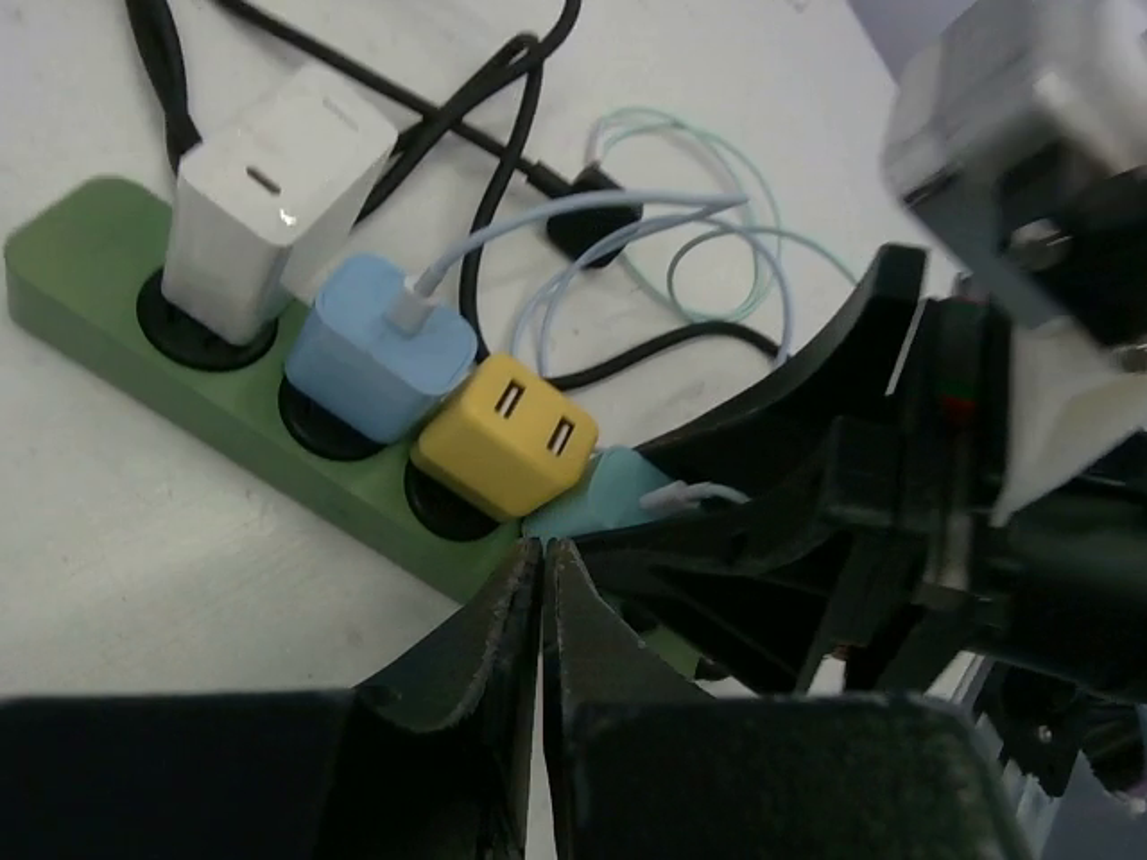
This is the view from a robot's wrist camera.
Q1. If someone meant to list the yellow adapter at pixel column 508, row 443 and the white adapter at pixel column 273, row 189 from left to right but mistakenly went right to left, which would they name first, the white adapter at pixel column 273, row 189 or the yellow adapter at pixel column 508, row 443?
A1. the yellow adapter

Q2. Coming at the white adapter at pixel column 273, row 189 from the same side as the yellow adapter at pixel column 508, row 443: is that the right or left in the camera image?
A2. right

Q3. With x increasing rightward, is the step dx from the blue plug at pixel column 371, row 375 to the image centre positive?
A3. yes

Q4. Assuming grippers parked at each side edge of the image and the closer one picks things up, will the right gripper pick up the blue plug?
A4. no

